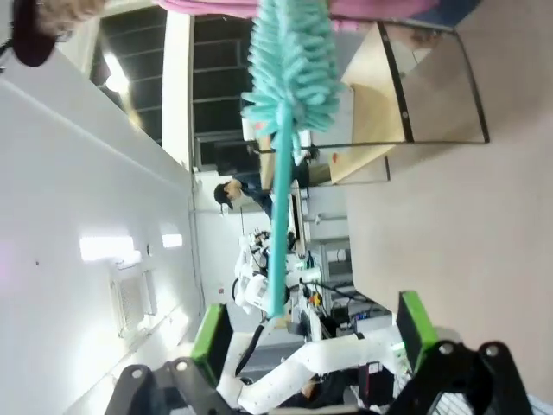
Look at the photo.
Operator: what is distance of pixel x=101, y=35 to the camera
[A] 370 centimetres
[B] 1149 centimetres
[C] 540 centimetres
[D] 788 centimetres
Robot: C
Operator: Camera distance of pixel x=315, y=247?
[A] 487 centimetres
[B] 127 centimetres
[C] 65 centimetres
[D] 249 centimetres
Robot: D
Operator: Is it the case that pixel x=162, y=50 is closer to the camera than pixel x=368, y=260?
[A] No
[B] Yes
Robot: A
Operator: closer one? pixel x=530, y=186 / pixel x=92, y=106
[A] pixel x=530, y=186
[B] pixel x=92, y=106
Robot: A
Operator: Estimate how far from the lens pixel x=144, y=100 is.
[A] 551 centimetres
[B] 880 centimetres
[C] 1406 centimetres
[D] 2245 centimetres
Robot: A
